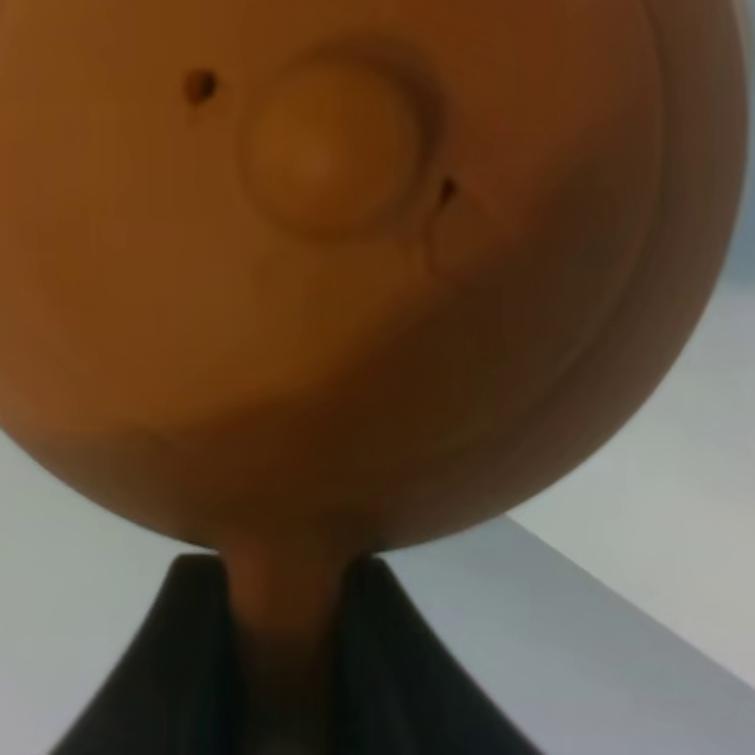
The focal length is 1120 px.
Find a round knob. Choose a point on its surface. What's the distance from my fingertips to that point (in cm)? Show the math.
Where the fingertips would meet: pixel (295, 587), depth ~ 12.4 cm
Round knob: pixel (336, 134), depth ~ 8.8 cm
Ahead = object depth - fingertip depth = 8.8 - 12.4 = -3.6 cm
Right of the fingertips ~ 0.2 cm
Down from the fingertips ~ -4.4 cm
Straight-line distance = sqrt(ahead**2 + right**2 + down**2) = sqrt((-3.6)**2 + 0.2**2 + (-4.4)**2) = 5.7 cm
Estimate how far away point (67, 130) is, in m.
0.092
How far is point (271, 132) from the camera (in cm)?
8.9
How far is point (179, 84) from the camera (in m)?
0.090
